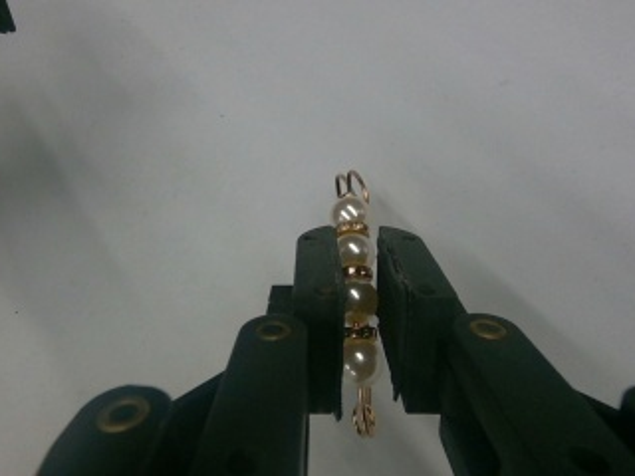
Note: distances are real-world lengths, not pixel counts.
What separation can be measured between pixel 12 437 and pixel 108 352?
4.6cm

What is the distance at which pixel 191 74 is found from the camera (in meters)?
0.189

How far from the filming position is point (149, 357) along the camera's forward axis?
0.151 meters

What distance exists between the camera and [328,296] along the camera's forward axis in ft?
0.258

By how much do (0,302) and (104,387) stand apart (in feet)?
0.214

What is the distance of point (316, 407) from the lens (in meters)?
0.077

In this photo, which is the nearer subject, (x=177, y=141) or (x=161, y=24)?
(x=177, y=141)

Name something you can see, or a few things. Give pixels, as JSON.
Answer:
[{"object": "gold pearl pin", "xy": [352, 298]}]

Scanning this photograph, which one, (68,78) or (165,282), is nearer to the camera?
(165,282)

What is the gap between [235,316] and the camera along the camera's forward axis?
0.148 m

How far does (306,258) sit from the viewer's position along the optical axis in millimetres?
92

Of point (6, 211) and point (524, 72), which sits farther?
point (6, 211)

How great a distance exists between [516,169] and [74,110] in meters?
0.193

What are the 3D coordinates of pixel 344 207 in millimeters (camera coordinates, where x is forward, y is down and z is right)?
(106, -8, 7)

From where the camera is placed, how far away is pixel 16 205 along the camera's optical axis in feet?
0.628

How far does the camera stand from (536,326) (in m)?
0.123

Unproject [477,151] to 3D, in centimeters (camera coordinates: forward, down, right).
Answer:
(14.4, -2.9, 5.3)

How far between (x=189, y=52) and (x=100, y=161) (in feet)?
0.206
